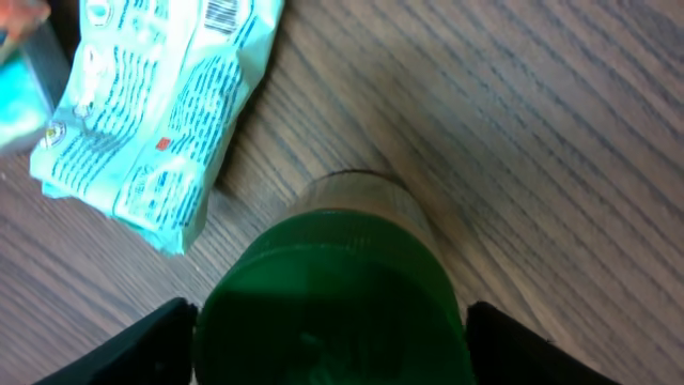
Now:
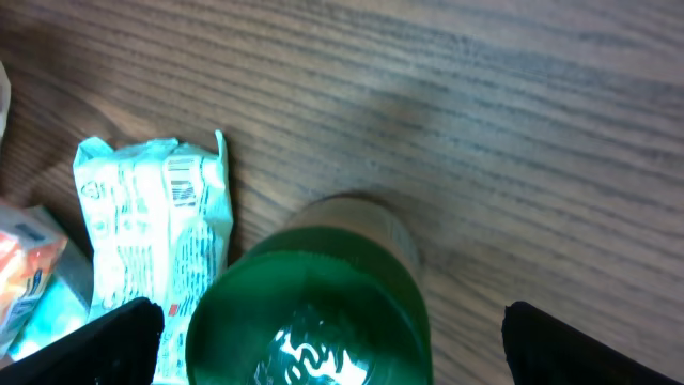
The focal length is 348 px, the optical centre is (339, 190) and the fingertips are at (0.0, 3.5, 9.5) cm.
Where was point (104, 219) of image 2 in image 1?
[108, 5]
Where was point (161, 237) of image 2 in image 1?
[175, 57]
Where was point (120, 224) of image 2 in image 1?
[127, 19]
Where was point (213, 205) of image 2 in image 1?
[253, 42]
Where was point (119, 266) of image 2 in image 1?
[108, 71]
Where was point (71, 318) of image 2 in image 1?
[27, 109]
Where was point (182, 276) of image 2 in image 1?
[187, 109]
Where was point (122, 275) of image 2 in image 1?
[109, 83]
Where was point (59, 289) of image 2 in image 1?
[21, 70]
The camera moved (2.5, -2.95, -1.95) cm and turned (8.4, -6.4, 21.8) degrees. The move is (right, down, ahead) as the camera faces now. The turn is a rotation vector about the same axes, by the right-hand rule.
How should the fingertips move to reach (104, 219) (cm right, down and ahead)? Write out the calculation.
Match in image 1: (108, 5)
Lens distortion: small
Corrected for the turn = (108, 5) rotated by (-8.4, 6.4, -21.8) degrees = (132, 154)
Parallax in y = 154 - 219 = -65 px
Pixels from centre = 154 - 190 = -36 px
Depth = (focal length * move down - pixels from centre * move ahead) / parallax = (348 * (-2.95) - (-36) * (-1.95)) / (-65) = (-1026.6 - 70.2) / (-65) = -1096.8 / (-65) = 16.9 cm
Right of the camera = (x - centre x) * depth / focal length = (104 - 339) * 16.9 / 348 = -11.4 cm
Down from the camera = (y - centre y) * depth / focal length = (219 - 190) * 16.9 / 348 = 1.4 cm
Offset = (right, down, depth) - fingertips = (-11.4, 1.4, 16.9) - (0.0, 3.5, 9.5) = (-11.4, -2.1, 7.4) cm
If I closed now, would that point be between the fingertips? no
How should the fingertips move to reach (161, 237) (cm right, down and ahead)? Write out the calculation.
Match in image 1: (175, 57)
Lens distortion: small
Corrected for the turn = (175, 57) rotated by (-8.4, 6.4, -21.8) degrees = (199, 173)
Parallax in y = 173 - 237 = -64 px
Pixels from centre = 173 - 190 = -17 px
Depth = (focal length * move down - pixels from centre * move ahead) / parallax = (348 * (-2.95) - (-17) * (-1.95)) / (-64) = (-1026.6 - 33.15) / (-64) = -1059.75 / (-64) = 16.6 cm
Right of the camera = (x - centre x) * depth / focal length = (161 - 339) * 16.6 / 348 = -8.5 cm
Down from the camera = (y - centre y) * depth / focal length = (237 - 190) * 16.6 / 348 = 2.2 cm
Offset = (right, down, depth) - fingertips = (-8.5, 2.2, 16.6) - (0.0, 3.5, 9.5) = (-8.5, -1.3, 7.1) cm
If I closed now, would that point be between the fingertips? no
